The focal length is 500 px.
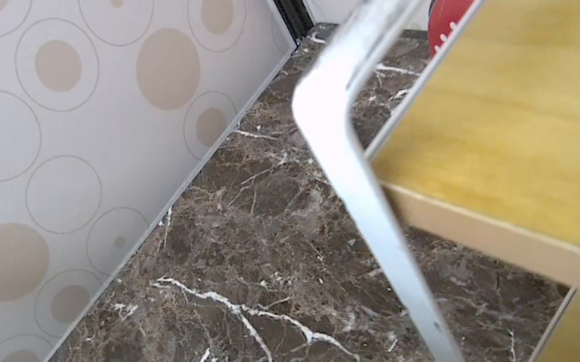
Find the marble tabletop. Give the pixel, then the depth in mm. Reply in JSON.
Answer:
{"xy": [270, 308], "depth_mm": 521}

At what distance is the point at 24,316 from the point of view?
664mm

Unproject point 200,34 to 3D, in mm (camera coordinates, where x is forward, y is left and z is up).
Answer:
(757, 135, 195)

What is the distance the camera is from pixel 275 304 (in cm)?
52.0

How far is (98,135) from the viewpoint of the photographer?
68.5 cm

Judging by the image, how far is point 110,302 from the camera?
0.641m

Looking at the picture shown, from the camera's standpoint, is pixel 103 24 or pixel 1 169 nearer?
pixel 1 169

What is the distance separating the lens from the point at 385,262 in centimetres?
11.6

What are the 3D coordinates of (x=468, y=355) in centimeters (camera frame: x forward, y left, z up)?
(40.7, -14.3, -13.4)

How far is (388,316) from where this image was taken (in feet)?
1.498

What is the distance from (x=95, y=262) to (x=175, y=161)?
18.7 cm

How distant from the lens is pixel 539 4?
111 mm

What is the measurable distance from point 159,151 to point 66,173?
5.58 inches

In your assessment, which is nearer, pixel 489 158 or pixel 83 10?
pixel 489 158

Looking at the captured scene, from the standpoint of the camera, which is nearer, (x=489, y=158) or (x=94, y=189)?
(x=489, y=158)

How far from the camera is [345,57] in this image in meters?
0.086

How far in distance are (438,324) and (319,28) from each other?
2.382ft

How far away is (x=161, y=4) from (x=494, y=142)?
684mm
